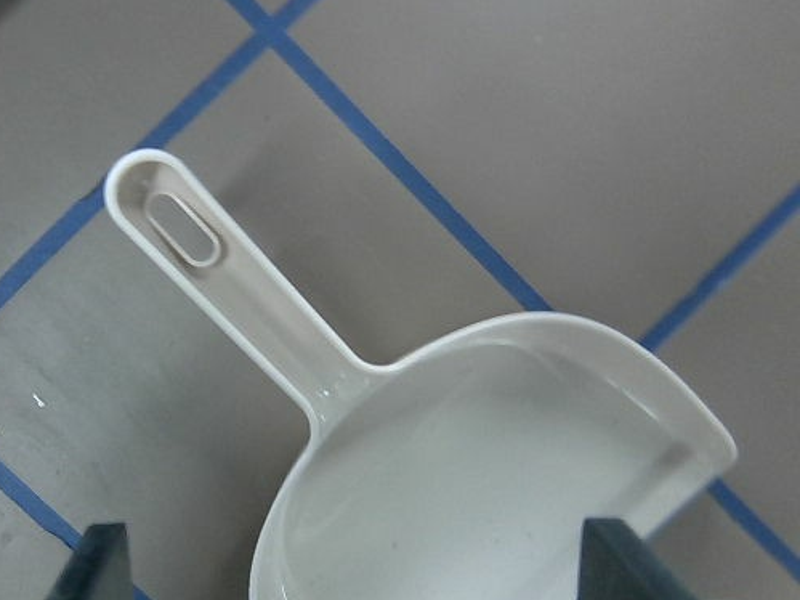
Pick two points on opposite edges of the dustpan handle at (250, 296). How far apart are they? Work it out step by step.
Physical size ≈ 15.5 cm
Edges: (118, 162), (352, 400)
Size in the image = √((352 - 118)² + (400 - 162)²) = 334 px
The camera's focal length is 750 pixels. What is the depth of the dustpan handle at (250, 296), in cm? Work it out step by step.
Depth = focal length · physical size / size in the image = 750 · 15.5 / 334 = 34.8 cm
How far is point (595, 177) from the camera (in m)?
0.361
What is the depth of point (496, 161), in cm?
35.9
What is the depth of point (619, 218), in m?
0.362
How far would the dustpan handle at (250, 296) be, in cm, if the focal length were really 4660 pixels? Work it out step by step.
Depth = focal length · physical size / size in the image = 4660 · 15.5 / 334 = 216.3 cm
